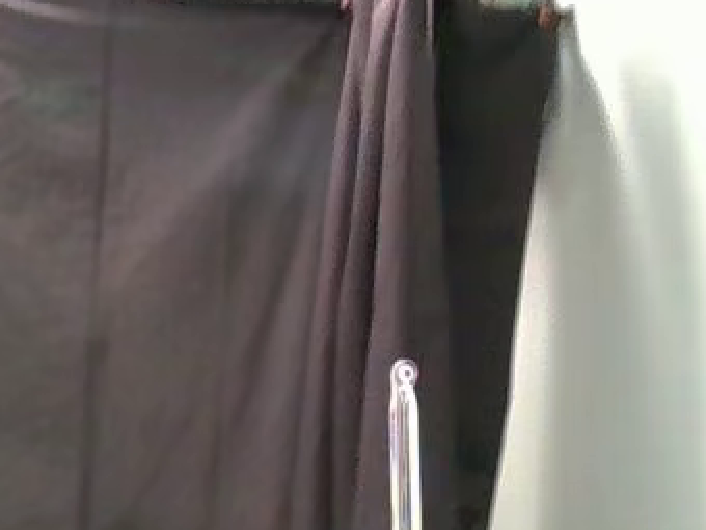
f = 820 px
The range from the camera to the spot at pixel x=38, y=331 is 1.22 metres.
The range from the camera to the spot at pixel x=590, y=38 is 1.33 metres.
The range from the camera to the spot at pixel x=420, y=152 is 1.08 metres.
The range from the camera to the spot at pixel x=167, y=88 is 1.34 metres.
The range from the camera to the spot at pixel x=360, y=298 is 1.07 metres.
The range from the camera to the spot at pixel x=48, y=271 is 1.24 metres.
